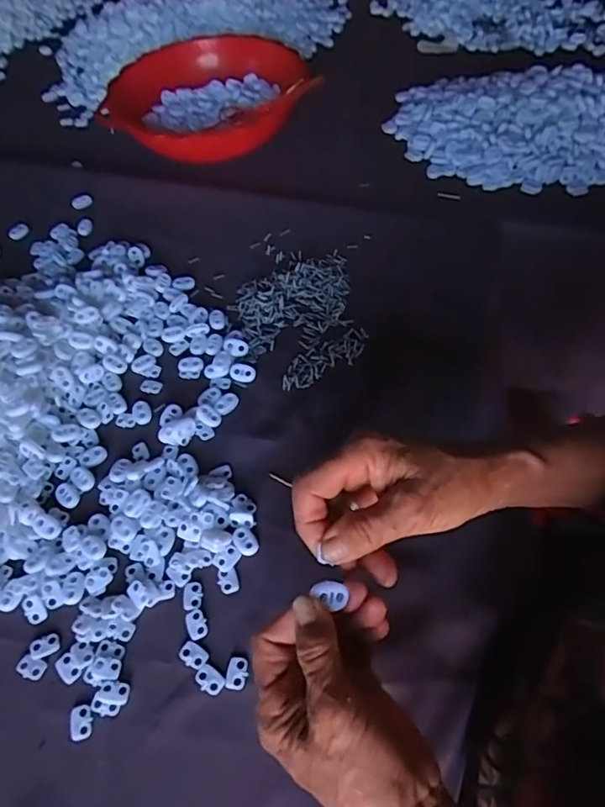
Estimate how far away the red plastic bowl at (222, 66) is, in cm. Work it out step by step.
Endpoints: (102, 105), (322, 83)
True span: about 27.5 cm
Span in the image = sqrt((322 - 102)^2 + (105 - 83)^2) = 221 px
Focal length: about 550 px
Depth = focal length * true span / span in the image = 550 * 27.5 / 221 = 68.4 cm
